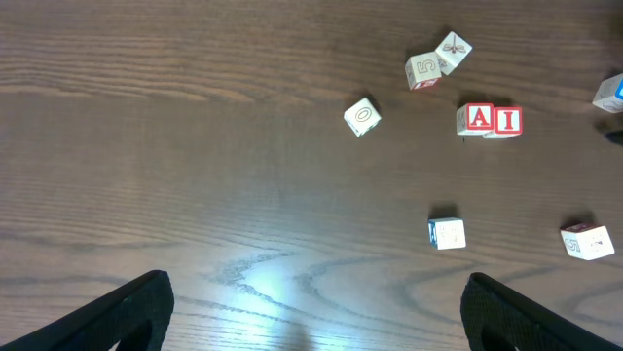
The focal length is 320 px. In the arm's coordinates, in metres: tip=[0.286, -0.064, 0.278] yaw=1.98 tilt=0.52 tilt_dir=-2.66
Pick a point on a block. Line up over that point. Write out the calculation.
Block: at (589, 247)
Spot straight below the gripper: (322, 218)
Offset right in the image ≈ 0.287 m
Offset up in the image ≈ -0.025 m
Image right, in the arm's axes = (cos(yaw), sin(yaw)) = (cos(1.98), sin(1.98)) = (-0.398, 0.917)
Image up, in the arm's axes = (-sin(yaw), cos(yaw)) = (-0.917, -0.398)
Move = offset right · image right + offset up · image up = 0.287 · (-0.398, 0.917) + (-0.025) · (-0.917, -0.398) = (-0.091, 0.273) m
New position = tip + move = (0.286, -0.064) + (-0.091, 0.273) = (0.195, 0.209) m
Distance to move = √((-0.091)² + 0.273²) = 0.288 m
Lined up before moving (within 0.02 m)? 0.288 ≥ 0.02, so no
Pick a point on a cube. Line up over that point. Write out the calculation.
Cube: at (362, 117)
Spot straight below the gripper: (322, 218)
Offset right in the image ≈ 0.044 m
Offset up in the image ≈ 0.115 m
Image right, in the arm's axes = (cos(yaw), sin(yaw)) = (cos(1.98), sin(1.98)) = (-0.398, 0.917)
Image up, in the arm's axes = (-sin(yaw), cos(yaw)) = (-0.917, -0.398)
Move = offset right · image right + offset up · image up = 0.044 · (-0.398, 0.917) + 0.115 · (-0.917, -0.398) = (-0.123, -0.005) m
New position = tip + move = (0.286, -0.064) + (-0.123, -0.005) = (0.163, -0.069) m
Distance to move = √((-0.123)² + (-0.005)²) = 0.123 m
Lined up before moving (within 0.02 m)? 0.123 ≥ 0.02, so no
